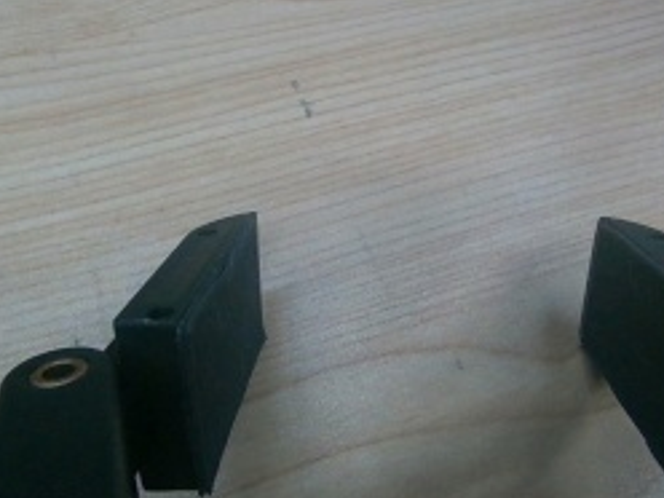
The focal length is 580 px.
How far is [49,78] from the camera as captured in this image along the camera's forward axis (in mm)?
145

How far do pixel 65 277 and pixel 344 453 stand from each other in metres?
0.07

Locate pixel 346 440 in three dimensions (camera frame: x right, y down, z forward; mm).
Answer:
(3, 33, 101)

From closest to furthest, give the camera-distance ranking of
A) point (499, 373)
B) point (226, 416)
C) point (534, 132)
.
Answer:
point (226, 416) → point (499, 373) → point (534, 132)

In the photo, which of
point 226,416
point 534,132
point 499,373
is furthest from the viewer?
point 534,132

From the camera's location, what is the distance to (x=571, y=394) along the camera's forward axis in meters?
0.10

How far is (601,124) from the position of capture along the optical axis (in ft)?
0.42

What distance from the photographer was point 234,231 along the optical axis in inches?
3.54

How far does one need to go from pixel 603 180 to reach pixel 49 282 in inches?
4.61

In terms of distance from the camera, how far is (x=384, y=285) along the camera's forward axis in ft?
0.38

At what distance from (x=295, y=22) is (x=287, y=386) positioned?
0.307 ft

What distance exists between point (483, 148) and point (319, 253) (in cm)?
4.4

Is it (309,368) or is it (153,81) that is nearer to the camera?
(309,368)

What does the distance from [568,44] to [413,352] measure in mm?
90

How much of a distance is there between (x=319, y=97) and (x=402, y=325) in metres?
0.06

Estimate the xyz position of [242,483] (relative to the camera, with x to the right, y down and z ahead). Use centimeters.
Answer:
(-1.5, 3.9, 9.9)

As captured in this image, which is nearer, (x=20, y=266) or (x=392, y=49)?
(x=20, y=266)

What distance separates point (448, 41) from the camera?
0.14 meters

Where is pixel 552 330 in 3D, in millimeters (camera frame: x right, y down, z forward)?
(42, 16, 108)

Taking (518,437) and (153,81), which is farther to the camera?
(153,81)

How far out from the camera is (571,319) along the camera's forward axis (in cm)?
10.9

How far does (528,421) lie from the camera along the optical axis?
0.10m

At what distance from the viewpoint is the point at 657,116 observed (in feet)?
0.43
